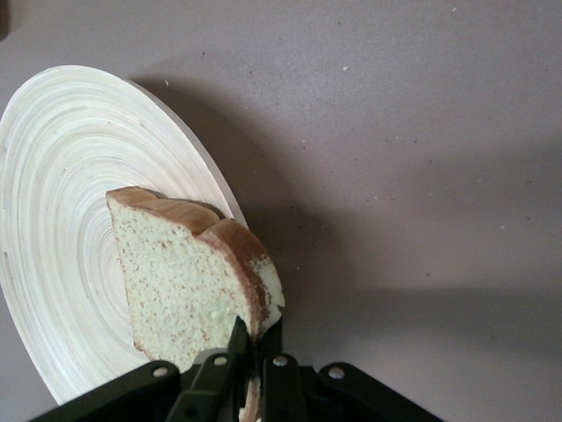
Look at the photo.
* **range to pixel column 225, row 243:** 6.0 in.
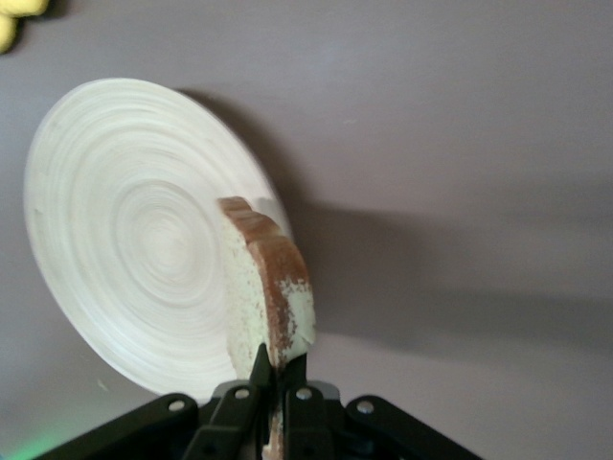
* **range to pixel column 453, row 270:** 10.5 in.
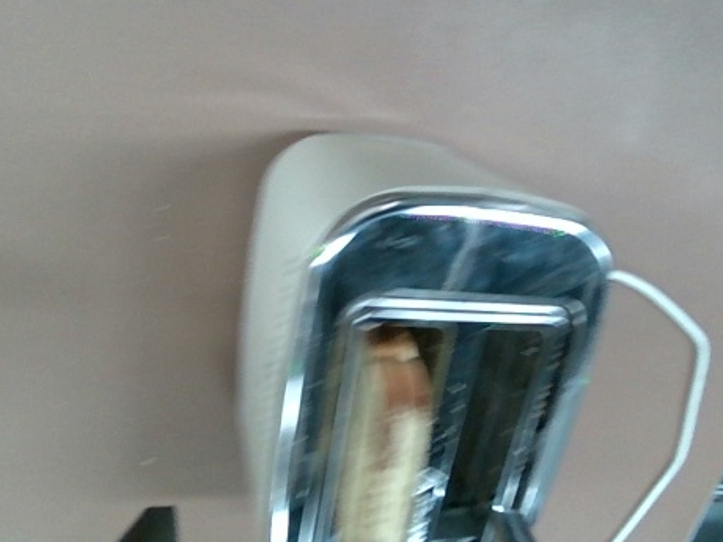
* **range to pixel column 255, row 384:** 14.4 in.
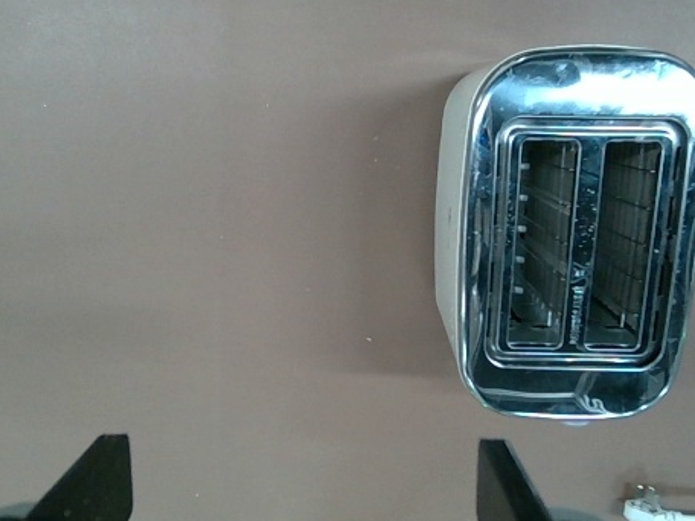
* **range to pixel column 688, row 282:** 15.0 in.
